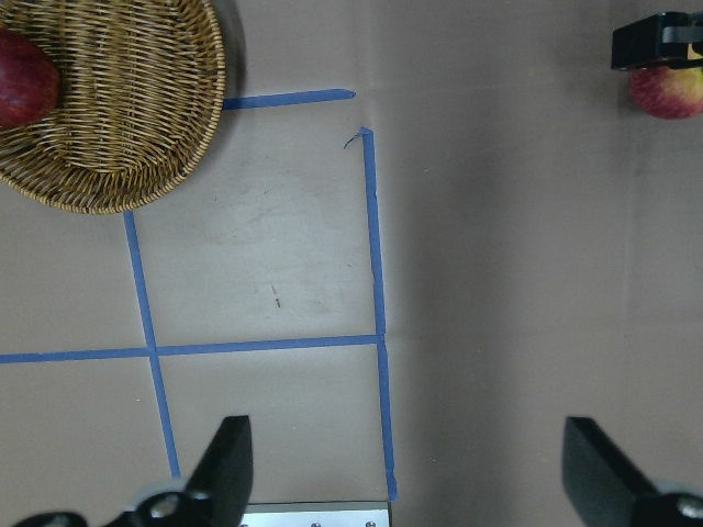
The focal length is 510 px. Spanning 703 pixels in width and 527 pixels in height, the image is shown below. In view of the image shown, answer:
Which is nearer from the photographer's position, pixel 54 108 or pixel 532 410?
pixel 54 108

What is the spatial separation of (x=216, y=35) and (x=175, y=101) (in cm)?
8.0

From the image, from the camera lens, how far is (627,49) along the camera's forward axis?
0.350 m

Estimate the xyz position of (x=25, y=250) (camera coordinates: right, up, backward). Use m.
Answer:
(-0.333, 0.012, -0.511)

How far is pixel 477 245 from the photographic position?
48.8 cm

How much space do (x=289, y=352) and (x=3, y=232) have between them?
311mm

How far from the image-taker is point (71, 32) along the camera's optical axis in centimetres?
45.2

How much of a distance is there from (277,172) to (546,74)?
0.259m

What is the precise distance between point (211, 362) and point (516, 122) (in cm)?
38.4

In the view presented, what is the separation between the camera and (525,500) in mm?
553

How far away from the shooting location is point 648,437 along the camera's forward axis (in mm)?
527

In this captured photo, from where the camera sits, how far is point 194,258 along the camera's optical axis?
19.88 inches

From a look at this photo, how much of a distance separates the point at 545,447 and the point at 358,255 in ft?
0.937

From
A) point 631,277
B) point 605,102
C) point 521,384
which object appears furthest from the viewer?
point 521,384

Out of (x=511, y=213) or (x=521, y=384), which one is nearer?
(x=511, y=213)

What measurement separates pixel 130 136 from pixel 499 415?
1.502ft

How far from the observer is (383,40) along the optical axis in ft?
1.476

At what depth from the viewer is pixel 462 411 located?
531 mm

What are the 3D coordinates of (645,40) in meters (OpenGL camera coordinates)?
(0.189, 0.145, -0.330)

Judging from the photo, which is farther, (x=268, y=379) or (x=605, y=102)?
(x=268, y=379)

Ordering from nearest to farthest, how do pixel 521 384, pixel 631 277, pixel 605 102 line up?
pixel 605 102 → pixel 631 277 → pixel 521 384

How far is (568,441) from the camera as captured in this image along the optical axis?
0.142 metres

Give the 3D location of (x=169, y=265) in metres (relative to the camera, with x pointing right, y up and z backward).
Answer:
(-0.187, -0.003, -0.508)
